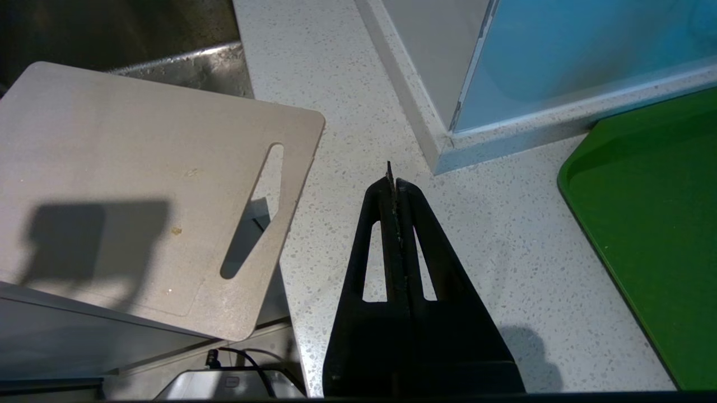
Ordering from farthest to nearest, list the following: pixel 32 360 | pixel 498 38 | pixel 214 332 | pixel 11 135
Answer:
pixel 32 360 → pixel 11 135 → pixel 214 332 → pixel 498 38

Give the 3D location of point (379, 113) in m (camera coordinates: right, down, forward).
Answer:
(0.022, -0.100, 0.409)

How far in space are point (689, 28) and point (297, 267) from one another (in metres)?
0.412

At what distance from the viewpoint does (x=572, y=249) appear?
1.117 ft

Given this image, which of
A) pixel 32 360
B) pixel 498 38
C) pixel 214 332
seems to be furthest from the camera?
pixel 32 360

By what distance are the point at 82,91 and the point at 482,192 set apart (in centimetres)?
46.8

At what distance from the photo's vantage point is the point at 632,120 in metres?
0.373

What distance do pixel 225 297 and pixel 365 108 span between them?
0.248 meters

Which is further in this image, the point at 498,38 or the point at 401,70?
the point at 401,70

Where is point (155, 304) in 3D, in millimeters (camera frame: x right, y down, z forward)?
(-183, 93, 318)

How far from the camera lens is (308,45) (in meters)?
0.453

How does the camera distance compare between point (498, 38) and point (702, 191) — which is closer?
point (498, 38)

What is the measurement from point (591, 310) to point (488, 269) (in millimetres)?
96

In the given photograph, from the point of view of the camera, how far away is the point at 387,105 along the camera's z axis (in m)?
0.414

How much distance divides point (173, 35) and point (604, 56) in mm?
721

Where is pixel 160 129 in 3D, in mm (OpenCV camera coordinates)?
(-221, -80, 394)

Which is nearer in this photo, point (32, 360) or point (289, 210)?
point (289, 210)

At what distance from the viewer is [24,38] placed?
631 millimetres

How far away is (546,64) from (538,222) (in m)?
0.148

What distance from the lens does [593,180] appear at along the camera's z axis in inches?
14.57

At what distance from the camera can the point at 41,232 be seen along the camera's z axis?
0.344 metres

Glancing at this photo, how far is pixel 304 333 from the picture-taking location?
0.312 m

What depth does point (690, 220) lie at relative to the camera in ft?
1.141
